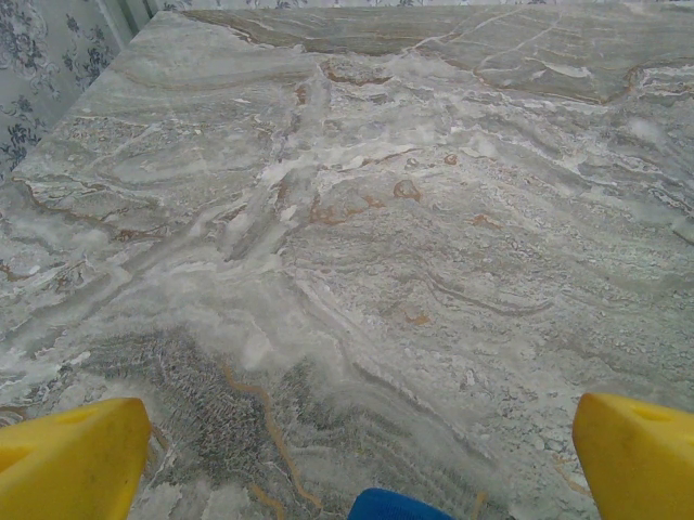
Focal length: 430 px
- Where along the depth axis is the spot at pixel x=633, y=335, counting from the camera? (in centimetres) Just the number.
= 16.2
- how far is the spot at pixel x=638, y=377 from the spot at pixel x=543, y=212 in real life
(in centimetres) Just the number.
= 8.3
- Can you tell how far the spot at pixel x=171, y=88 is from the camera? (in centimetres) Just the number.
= 29.7
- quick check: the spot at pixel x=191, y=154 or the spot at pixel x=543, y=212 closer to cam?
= spot at pixel x=543, y=212
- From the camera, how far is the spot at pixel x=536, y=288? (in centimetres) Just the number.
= 17.7
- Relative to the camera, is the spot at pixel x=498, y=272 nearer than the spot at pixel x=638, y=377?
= nope
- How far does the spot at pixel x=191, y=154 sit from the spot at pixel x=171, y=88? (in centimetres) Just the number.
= 8.3
